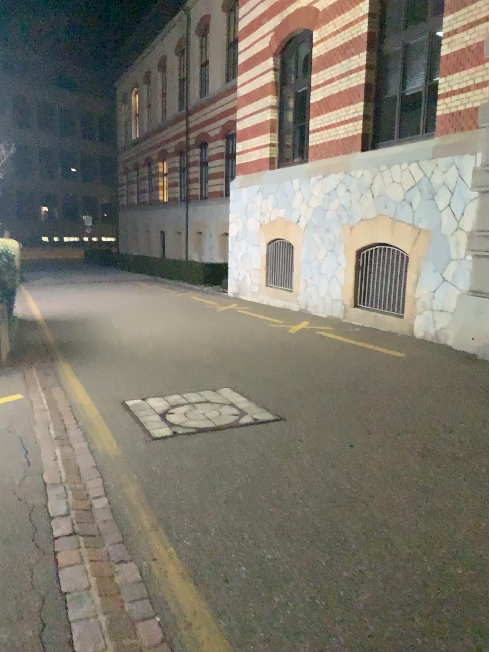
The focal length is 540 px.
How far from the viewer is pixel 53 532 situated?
269cm

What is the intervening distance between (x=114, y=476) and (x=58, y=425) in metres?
1.08

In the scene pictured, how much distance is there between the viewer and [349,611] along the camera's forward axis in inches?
85.1

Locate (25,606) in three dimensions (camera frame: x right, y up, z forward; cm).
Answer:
(-86, -114, 214)

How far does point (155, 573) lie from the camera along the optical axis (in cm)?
242

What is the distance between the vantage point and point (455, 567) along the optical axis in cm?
244

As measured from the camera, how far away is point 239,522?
285 cm

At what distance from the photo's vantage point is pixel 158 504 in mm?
3043

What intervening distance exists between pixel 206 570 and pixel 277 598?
0.37 meters

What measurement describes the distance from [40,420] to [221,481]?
70.9 inches

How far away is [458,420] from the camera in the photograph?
433cm

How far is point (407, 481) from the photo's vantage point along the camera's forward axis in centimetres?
330

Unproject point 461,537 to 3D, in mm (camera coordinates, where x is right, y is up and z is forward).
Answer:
(1078, -1084, 2691)

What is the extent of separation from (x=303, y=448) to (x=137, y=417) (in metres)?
1.44

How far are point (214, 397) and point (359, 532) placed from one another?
7.97 ft

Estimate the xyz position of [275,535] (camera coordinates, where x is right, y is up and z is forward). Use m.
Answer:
(0.16, -1.09, 2.73)

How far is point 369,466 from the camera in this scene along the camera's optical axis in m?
3.53
